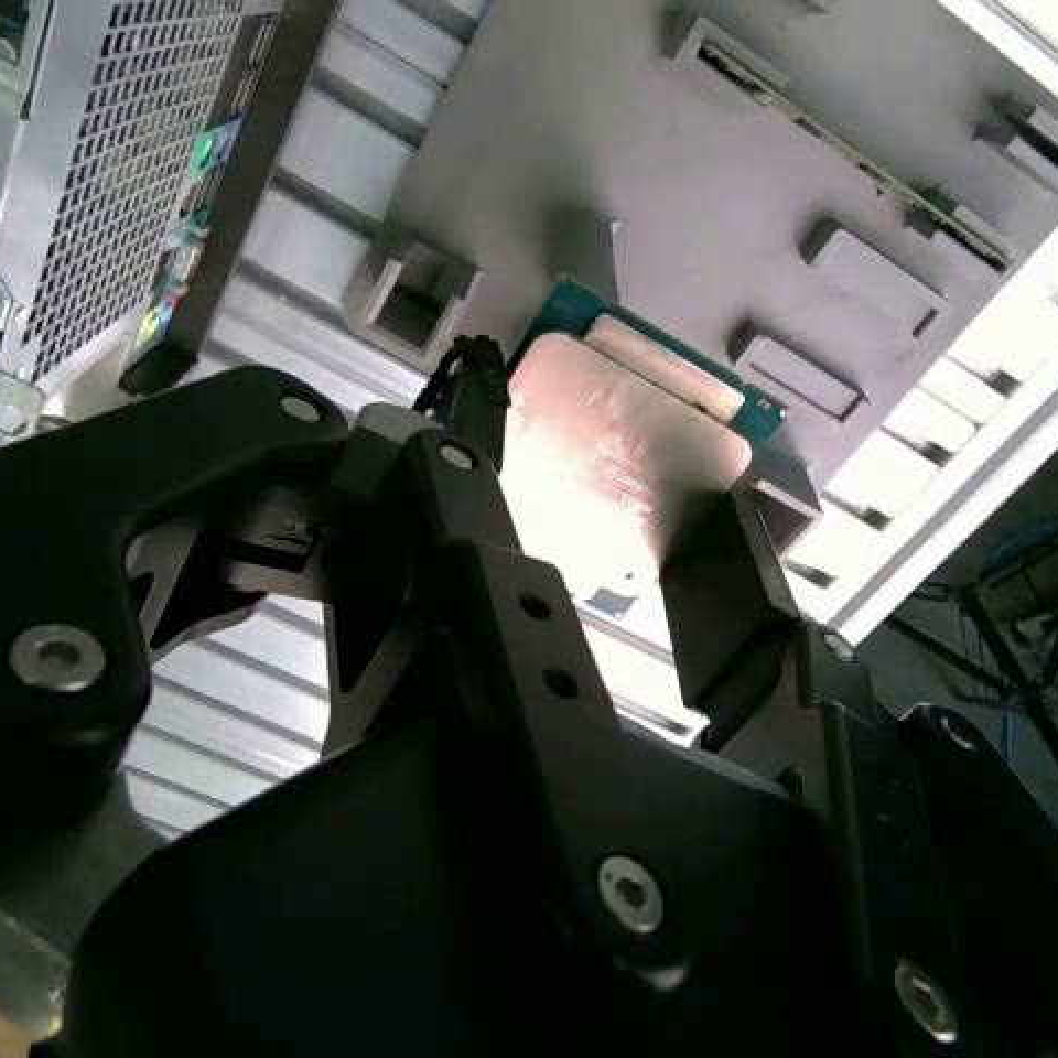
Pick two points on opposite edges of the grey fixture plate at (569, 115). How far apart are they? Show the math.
True size ≈ 21.8 cm
Opposite edges: (464, 65), (995, 293)
Apparent size = √((995 − 464)² + (293 − 65)²) = 578 px
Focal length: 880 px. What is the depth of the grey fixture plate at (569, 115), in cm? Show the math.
Distance from the camera = focal length × true size ÷ apparent size = 880 × 21.8 ÷ 578 = 33.2 cm
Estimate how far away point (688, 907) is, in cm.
6.7
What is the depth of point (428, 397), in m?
0.156
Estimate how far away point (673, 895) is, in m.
0.067
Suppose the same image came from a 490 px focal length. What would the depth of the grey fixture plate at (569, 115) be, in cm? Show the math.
Distance from the camera = focal length × true size ÷ apparent size = 490 × 21.8 ÷ 578 = 18.5 cm
